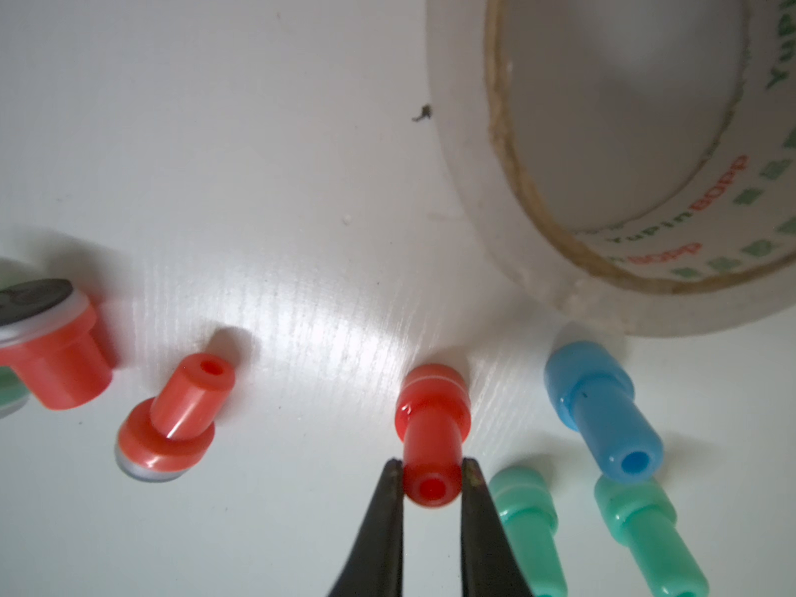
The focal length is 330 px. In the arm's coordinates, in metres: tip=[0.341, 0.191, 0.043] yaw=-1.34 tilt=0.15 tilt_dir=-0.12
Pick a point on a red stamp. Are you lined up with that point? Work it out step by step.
Red stamp: pixel (433, 413)
Going straight down, the gripper lands at: (434, 483)
Gap right in the picture ~ 0.000 m
Gap up in the picture ~ 0.013 m
Picture right, in the arm's axes = (cos(yaw), sin(yaw)) = (cos(-1.34), sin(-1.34)) = (0.229, -0.973)
Picture up, in the arm's axes = (-sin(yaw), cos(yaw)) = (0.973, 0.229)
Move = gap right * picture right + gap up * picture up = 0.000 * (0.229, -0.973) + 0.013 * (0.973, 0.229) = (0.013, 0.003) m
Target = tip + move = (0.341, 0.191) + (0.013, 0.003) = (0.354, 0.194) m
Length of the move = sqrt(0.013**2 + 0.003**2) = 0.013 m
Lined up (within 0.02 m)? 0.013 < 0.02, so yes
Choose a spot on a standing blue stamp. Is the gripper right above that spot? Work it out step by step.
Standing blue stamp: pixel (601, 409)
Going straight down, the gripper lands at: (434, 483)
Gap right in the picture ~ 0.052 m
Gap up in the picture ~ 0.015 m
Picture right, in the arm's axes = (cos(yaw), sin(yaw)) = (cos(-1.34), sin(-1.34)) = (0.229, -0.973)
Picture up, in the arm's axes = (-sin(yaw), cos(yaw)) = (0.973, 0.229)
Move = gap right * picture right + gap up * picture up = 0.052 * (0.229, -0.973) + 0.015 * (0.973, 0.229) = (0.027, -0.047) m
Target = tip + move = (0.341, 0.191) + (0.027, -0.047) = (0.368, 0.144) m
Length of the move = sqrt(0.027**2 + (-0.047)**2) = 0.054 m
Lined up (within 0.02 m)? 0.054 >= 0.02, so no
